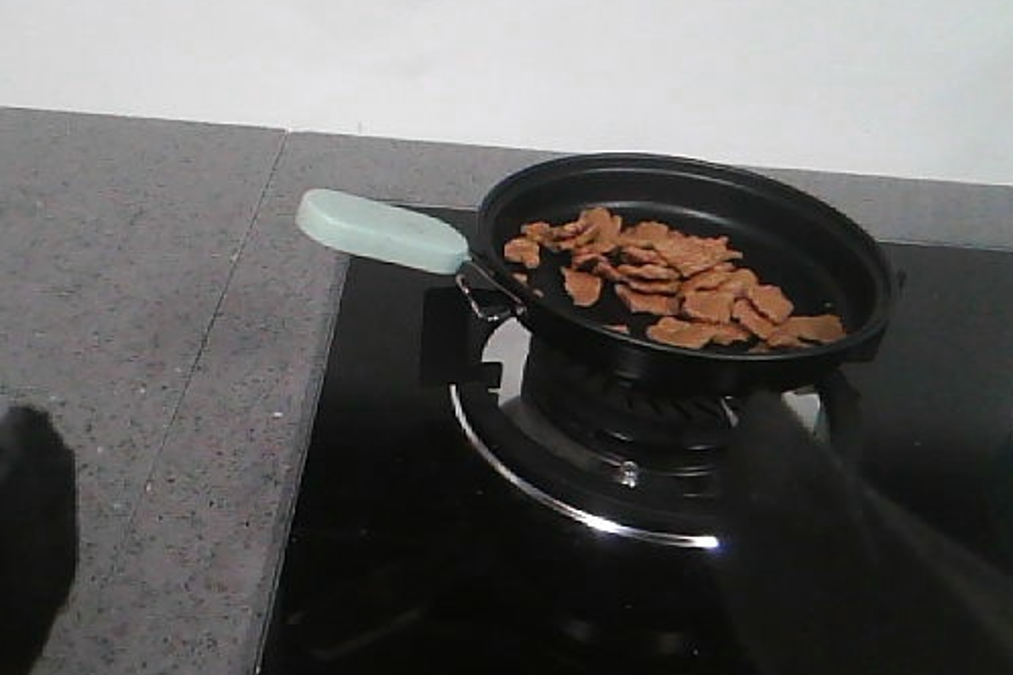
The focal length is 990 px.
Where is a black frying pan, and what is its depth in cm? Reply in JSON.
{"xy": [804, 249], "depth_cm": 44.7}
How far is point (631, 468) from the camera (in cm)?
39.8
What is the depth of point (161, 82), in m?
0.674
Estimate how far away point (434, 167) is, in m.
0.653
